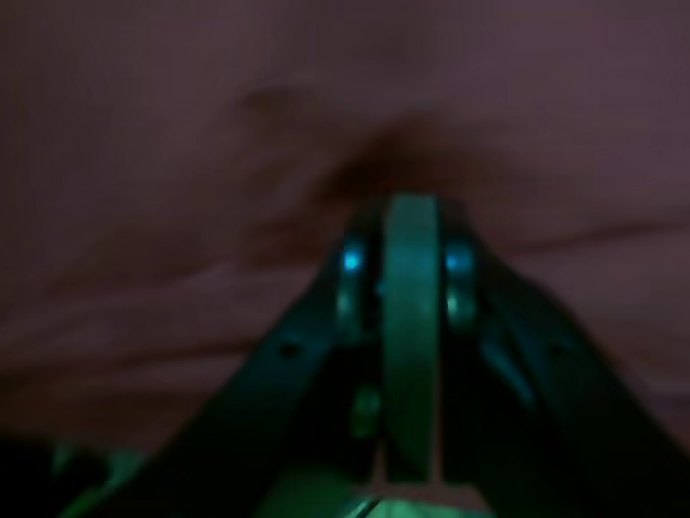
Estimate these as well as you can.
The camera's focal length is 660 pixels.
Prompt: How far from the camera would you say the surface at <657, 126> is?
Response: approximately 6.1 in

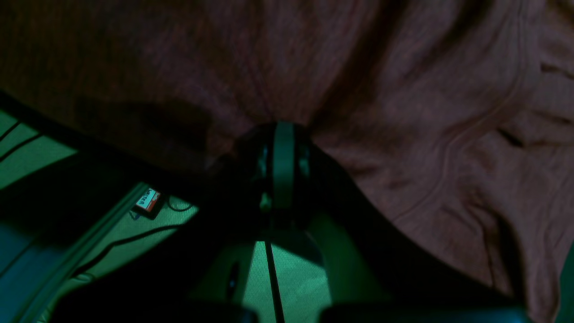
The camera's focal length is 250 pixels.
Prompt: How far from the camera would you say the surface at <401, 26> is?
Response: approximately 3.8 in

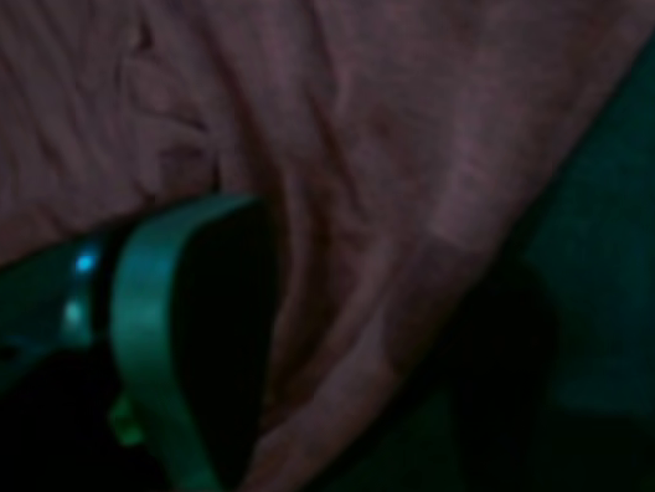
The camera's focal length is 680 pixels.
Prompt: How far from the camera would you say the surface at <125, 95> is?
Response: approximately 8.0 in

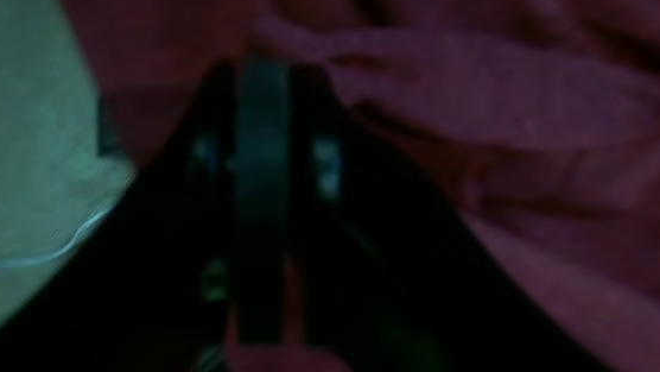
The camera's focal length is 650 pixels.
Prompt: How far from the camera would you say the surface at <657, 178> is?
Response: approximately 7.2 in

